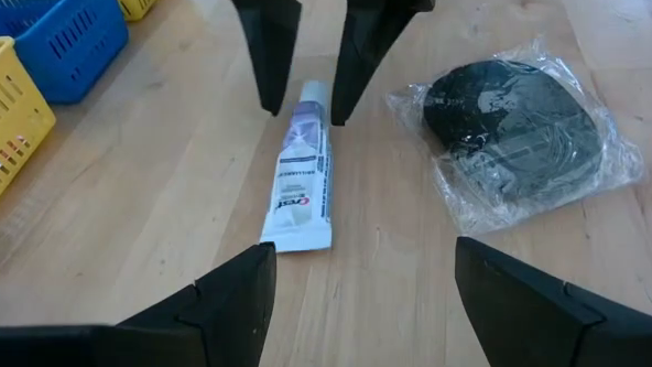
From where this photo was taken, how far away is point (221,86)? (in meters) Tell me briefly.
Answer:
From where the picture was taken, point (221,86) is about 0.261 metres away.
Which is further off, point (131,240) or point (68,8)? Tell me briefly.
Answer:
Of point (131,240) and point (68,8), the one farther from the camera is point (68,8).
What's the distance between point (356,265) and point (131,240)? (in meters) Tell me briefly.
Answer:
The Euclidean distance from point (356,265) to point (131,240) measures 0.120 metres.
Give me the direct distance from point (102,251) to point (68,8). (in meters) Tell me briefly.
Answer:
The straight-line distance between point (102,251) and point (68,8) is 0.181 metres.
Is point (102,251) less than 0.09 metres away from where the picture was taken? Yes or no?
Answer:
No
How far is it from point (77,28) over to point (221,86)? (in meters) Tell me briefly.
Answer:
Point (77,28) and point (221,86) are 0.113 metres apart.
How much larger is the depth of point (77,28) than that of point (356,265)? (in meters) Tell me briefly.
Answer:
Measured from the camera, point (77,28) sits behind point (356,265) by 0.099 metres.
